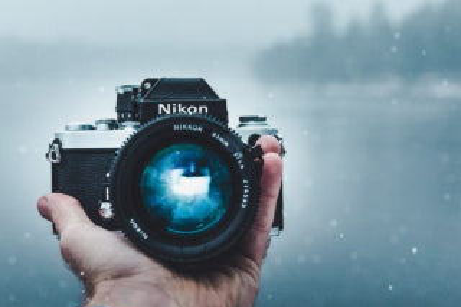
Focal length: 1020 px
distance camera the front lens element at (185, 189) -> Approximately 62.8 cm
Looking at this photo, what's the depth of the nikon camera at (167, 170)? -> Approximately 62.7 cm
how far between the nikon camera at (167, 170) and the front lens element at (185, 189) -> Approximately 1.6 cm
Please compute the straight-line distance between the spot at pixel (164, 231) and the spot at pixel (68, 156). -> Approximately 16.4 cm
